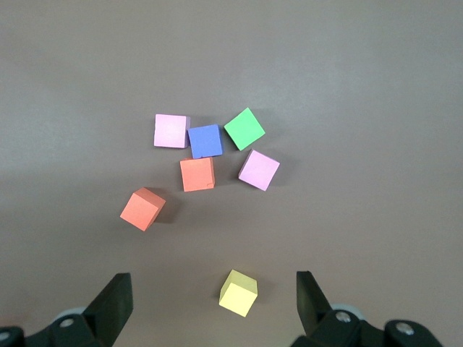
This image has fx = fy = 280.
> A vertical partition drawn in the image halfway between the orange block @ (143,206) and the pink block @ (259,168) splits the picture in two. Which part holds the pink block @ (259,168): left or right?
right
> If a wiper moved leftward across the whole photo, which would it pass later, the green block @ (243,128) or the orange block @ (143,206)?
the orange block
